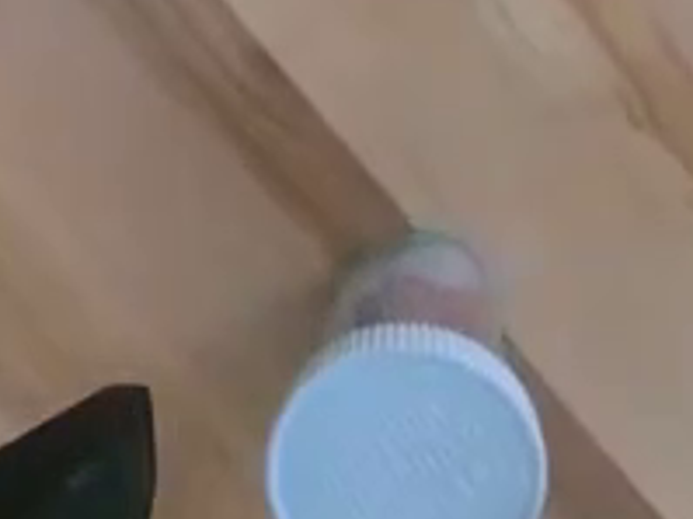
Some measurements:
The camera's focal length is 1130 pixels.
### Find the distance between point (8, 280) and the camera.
17.0 cm

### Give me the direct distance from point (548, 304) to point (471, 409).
6.1 cm

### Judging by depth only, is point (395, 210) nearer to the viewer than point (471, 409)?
no

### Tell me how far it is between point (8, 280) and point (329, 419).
8.2 cm

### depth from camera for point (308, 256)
16.4 cm

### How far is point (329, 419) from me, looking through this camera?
10.5 cm

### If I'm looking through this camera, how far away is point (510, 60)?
15.5 cm

